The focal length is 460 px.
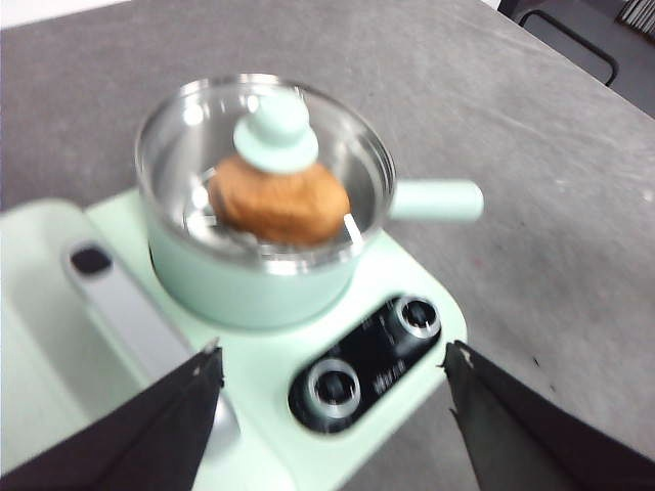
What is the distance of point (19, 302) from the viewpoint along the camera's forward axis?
26.3 cm

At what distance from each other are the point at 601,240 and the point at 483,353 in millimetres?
232

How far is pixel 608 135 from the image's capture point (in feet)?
2.169

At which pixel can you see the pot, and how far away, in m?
[257,277], 0.252 m

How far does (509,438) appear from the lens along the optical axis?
0.086 metres

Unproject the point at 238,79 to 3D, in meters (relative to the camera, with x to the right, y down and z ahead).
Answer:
(-0.064, -0.111, 0.309)

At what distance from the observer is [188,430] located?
10.0 cm

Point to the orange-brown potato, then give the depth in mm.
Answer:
(278, 201), 285 mm

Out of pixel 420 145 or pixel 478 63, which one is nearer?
pixel 420 145

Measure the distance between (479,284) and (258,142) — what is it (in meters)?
0.286

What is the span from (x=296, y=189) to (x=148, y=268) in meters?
0.122

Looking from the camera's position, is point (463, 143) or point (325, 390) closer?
point (325, 390)

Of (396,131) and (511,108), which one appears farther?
(511,108)

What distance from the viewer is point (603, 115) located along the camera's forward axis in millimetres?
689

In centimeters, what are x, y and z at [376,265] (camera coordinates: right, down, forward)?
(3.3, 1.6, 37.0)

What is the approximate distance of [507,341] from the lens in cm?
42.7

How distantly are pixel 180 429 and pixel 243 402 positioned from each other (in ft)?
0.659

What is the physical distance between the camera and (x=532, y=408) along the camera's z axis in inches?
3.34

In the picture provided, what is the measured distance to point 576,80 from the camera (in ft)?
2.396
